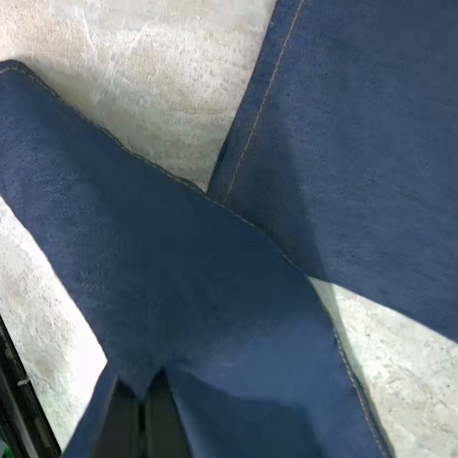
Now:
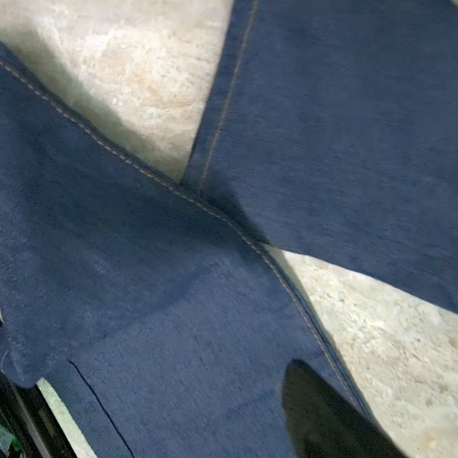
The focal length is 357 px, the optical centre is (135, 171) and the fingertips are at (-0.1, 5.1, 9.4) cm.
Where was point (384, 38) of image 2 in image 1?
[435, 57]
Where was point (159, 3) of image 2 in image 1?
[197, 2]
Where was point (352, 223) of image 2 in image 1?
[384, 253]
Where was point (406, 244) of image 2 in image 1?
[443, 281]
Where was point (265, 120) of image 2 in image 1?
[298, 135]
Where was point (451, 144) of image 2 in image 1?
out of view
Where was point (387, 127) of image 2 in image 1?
[431, 153]
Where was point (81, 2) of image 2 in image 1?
out of view
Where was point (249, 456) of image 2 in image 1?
out of view
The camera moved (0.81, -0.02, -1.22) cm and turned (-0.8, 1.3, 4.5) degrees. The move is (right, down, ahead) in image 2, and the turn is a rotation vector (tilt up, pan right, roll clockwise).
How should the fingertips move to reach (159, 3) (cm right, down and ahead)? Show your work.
In image 1: (197, 2)
Lens distortion: small, but non-square pixels can throw off triangulation
Depth by eye: about 20.0 cm
Right of the camera: about 1.3 cm
Down from the camera: about -8.9 cm
From the fingertips = (right, down, depth) - fingertips = (1.3, -8.9, 20.0) - (-0.1, 5.1, 9.4) = (1.4, -14.0, 10.6) cm
Is that point where the fingertips would close? no
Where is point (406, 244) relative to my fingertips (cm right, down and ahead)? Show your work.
In image 1: (443, 281)
Lens distortion: small
Without the rotation = (443, 281) rotated by (0.8, -1.3, -4.5) degrees = (435, 250)
Shift in x = 435 - 406 = 29 px
Pixels from centre = 435 - 135 = 300 px
Depth = (focal length * move right - pixels from centre * move ahead) / shift = (357 * 0.81 - 300 * (-1.22)) / 29 = (289.17 - (-366)) / 29 = 655.17 / 29 = 22.6 cm
Right of the camera: about 17.3 cm
Down from the camera: about 4.3 cm
From the fingertips = (right, down, depth) - fingertips = (17.3, 4.3, 22.6) - (-0.1, 5.1, 9.4) = (17.4, -0.8, 13.2) cm
Is that point where the fingertips would close? no
